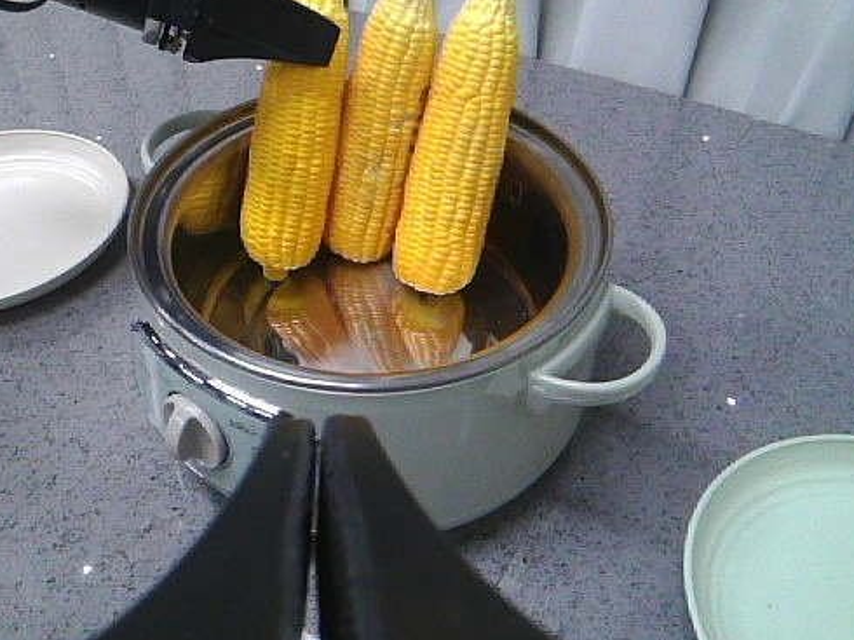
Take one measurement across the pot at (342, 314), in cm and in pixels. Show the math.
True size ≈ 23.5 cm
Edges: (137, 307), (663, 325)
Apparent size = sqrt((663 - 137)^2 + (325 - 307)^2) = 526 px
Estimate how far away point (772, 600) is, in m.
0.40
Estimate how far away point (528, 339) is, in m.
0.36
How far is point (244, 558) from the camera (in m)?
0.08
